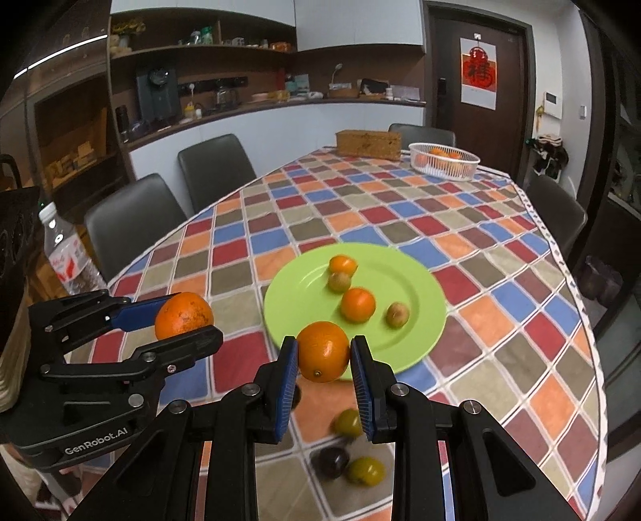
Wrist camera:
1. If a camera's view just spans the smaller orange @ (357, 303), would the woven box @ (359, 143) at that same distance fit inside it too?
No
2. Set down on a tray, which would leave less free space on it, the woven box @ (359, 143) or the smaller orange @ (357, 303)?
The woven box
